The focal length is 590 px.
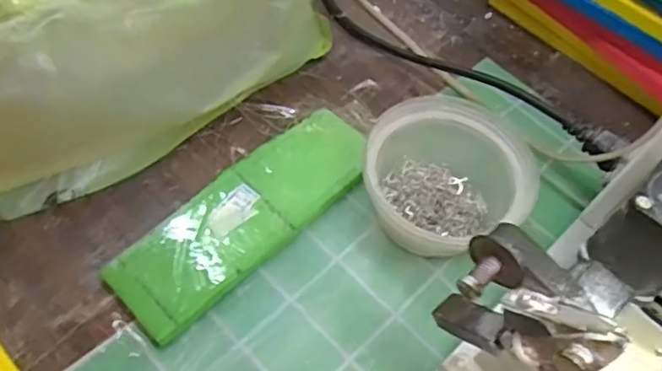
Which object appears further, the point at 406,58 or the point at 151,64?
the point at 406,58

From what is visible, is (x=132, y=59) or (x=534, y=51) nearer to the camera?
(x=132, y=59)

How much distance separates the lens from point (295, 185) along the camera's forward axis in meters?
0.368

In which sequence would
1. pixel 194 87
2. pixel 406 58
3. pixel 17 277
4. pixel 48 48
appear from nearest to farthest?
pixel 48 48 < pixel 17 277 < pixel 194 87 < pixel 406 58

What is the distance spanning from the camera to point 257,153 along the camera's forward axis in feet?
1.254

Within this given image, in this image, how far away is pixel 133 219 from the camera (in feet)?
1.188

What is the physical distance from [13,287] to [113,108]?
115 mm

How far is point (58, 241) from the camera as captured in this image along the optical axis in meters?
0.346

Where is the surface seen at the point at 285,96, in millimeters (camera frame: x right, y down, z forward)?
(-33, -64, 426)

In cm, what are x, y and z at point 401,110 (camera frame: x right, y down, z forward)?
(4.2, -4.5, 35.4)

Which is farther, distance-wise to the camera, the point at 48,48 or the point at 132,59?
the point at 132,59

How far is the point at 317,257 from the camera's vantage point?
35.4 cm

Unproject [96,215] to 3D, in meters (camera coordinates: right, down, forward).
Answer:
(-0.142, 0.018, 0.358)

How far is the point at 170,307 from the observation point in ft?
1.046

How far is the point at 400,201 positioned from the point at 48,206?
0.214 meters

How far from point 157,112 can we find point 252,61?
6.8cm

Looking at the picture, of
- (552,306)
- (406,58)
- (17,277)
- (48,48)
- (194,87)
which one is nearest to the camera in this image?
(552,306)

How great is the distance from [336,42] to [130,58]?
17.3 cm

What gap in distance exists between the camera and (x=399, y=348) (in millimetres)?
332

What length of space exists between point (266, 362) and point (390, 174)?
0.138 m

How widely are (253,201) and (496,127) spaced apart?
15.5 cm

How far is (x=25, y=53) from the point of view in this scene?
0.958 feet

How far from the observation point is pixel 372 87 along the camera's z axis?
0.436 meters
